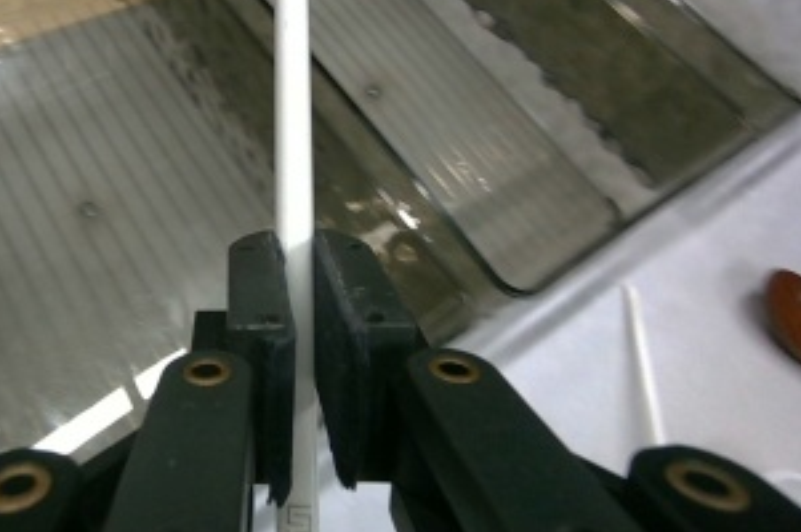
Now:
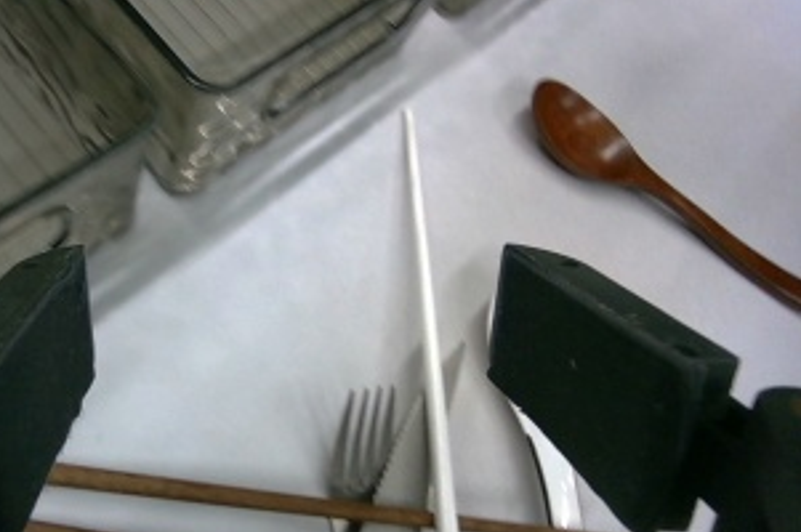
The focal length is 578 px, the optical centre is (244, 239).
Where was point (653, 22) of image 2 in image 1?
out of view
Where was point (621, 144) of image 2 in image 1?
out of view
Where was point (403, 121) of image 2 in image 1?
[625, 297]
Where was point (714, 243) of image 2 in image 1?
out of view
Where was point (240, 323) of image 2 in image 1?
hidden
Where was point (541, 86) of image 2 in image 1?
[776, 275]
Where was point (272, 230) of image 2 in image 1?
hidden
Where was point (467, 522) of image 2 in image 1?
out of view
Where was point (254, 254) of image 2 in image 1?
hidden
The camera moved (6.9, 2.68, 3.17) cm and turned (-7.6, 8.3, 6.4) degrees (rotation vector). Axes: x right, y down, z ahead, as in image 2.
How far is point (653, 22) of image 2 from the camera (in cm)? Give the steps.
Same point in image 1: out of view, so can't triangulate
Depth by eye ≈ 34.4 cm
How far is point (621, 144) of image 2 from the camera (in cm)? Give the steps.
Same point in image 1: out of view, so can't triangulate
Depth by eye ≈ 27.9 cm
